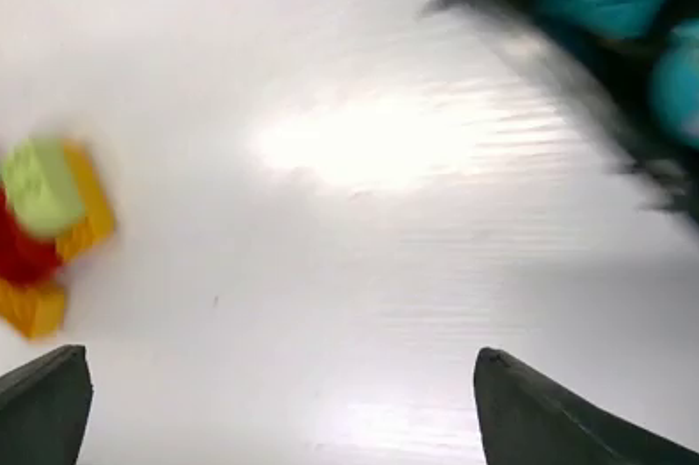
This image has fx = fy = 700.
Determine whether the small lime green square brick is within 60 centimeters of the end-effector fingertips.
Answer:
yes
